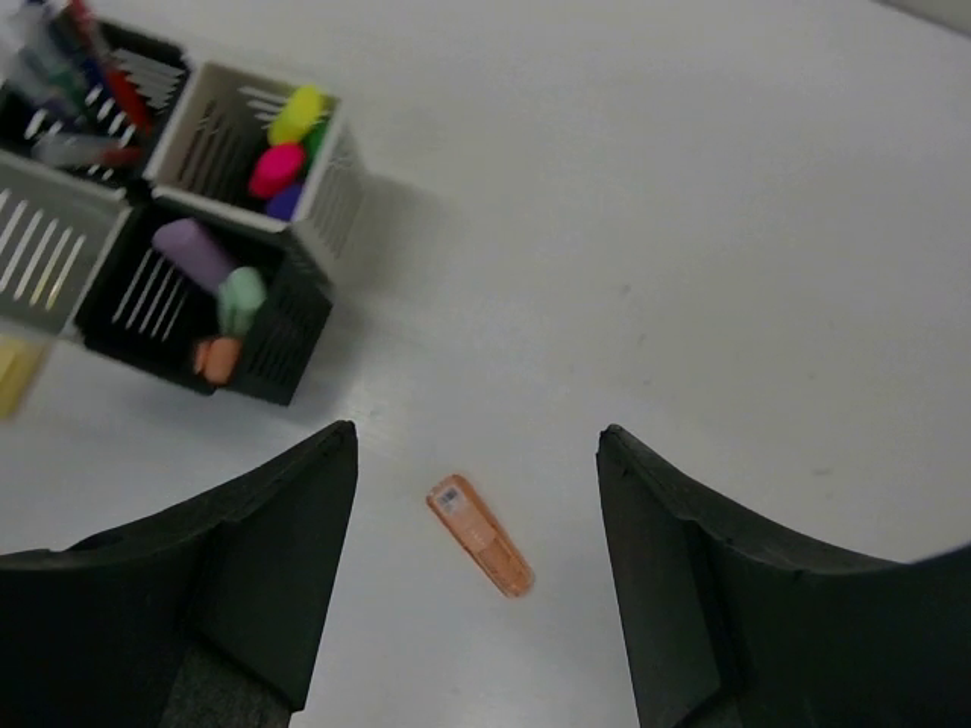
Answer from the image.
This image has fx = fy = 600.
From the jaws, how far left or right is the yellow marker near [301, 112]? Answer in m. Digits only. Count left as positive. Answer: 0.10
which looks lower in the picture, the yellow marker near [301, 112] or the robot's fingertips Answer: the robot's fingertips
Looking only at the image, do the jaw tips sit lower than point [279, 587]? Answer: no
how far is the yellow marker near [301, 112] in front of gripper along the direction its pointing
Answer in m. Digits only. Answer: 0.21
